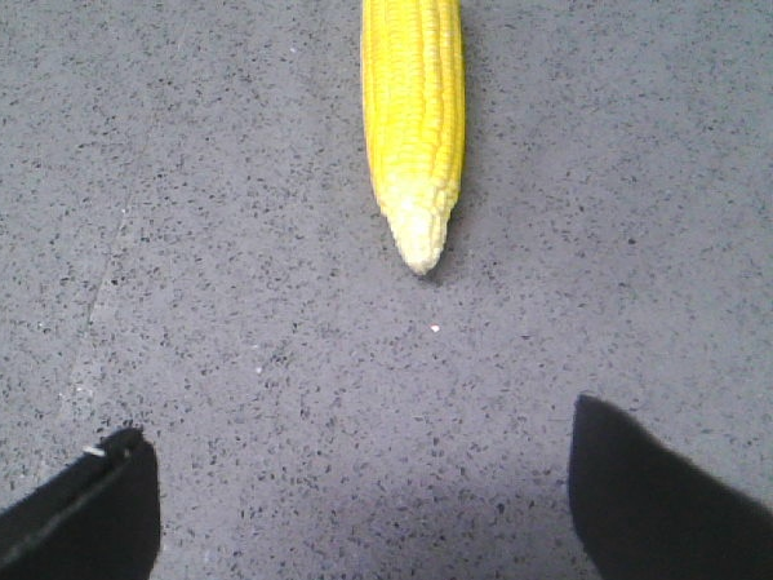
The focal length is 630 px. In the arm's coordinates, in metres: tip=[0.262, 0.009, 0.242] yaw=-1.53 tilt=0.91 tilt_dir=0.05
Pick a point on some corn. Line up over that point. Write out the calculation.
Corn: at (414, 105)
Spot straight below the gripper: (378, 576)
Offset right in the image ~ 0.021 m
Offset up in the image ~ 0.182 m
Image right, in the arm's axes = (cos(yaw), sin(yaw)) = (cos(-1.53), sin(-1.53)) = (0.041, -0.999)
Image up, in the arm's axes = (-sin(yaw), cos(yaw)) = (0.999, 0.041)
Move = offset right * image right + offset up * image up = 0.021 * (0.041, -0.999) + 0.182 * (0.999, 0.041) = (0.183, -0.014) m
New position = tip + move = (0.262, 0.009) + (0.183, -0.014) = (0.445, -0.005) m
Distance to move = sqrt(0.183**2 + (-0.014)**2) = 0.184 m
Lined up already (within 0.02 m)? 0.184 >= 0.02, so no
